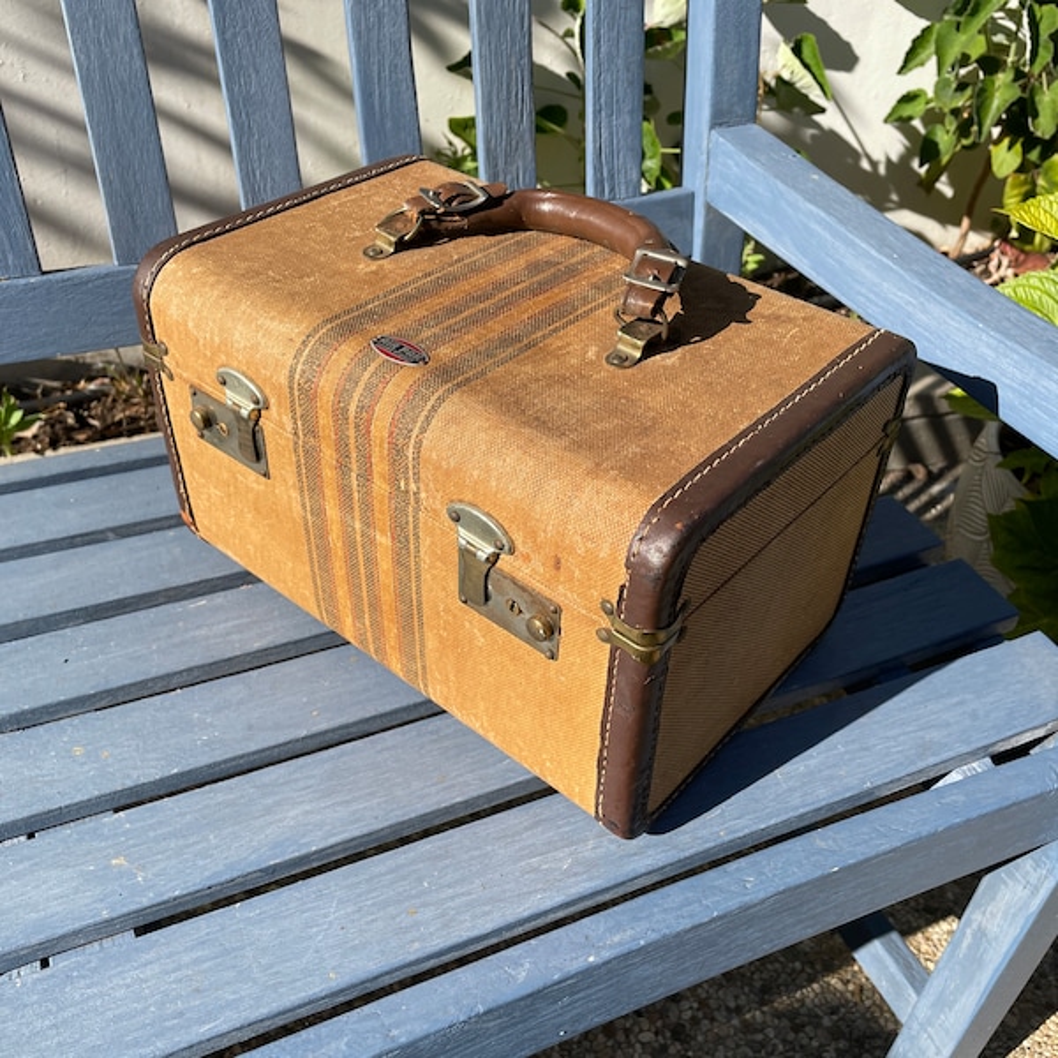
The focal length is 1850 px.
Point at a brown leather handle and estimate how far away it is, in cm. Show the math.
Location: (554, 217)
Edges: (409, 200), (678, 284)
Apparent span = sqrt((678 - 409)**2 + (284 - 200)**2) = 282 px
True span ~ 15.0 cm
Distance = focal length * true span / apparent span = 1850 * 15.0 / 282 = 98.4 cm
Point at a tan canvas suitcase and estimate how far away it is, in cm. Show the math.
Location: (522, 461)
Edges: (141, 275), (834, 609)
Apparent span = sqrt((834 - 141)**2 + (609 - 275)**2) = 769 px
True span ~ 38.0 cm
Distance = focal length * true span / apparent span = 1850 * 38.0 / 769 = 91.4 cm
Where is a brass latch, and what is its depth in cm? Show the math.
Location: (499, 584)
Edges: (448, 505), (552, 660)
Apparent span = sqrt((552 - 448)**2 + (660 - 505)**2) = 187 px
True span ~ 8.8 cm
Distance = focal length * true span / apparent span = 1850 * 8.8 / 187 = 87.1 cm
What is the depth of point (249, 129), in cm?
113.1
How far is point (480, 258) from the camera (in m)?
0.991
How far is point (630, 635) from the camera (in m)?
0.830
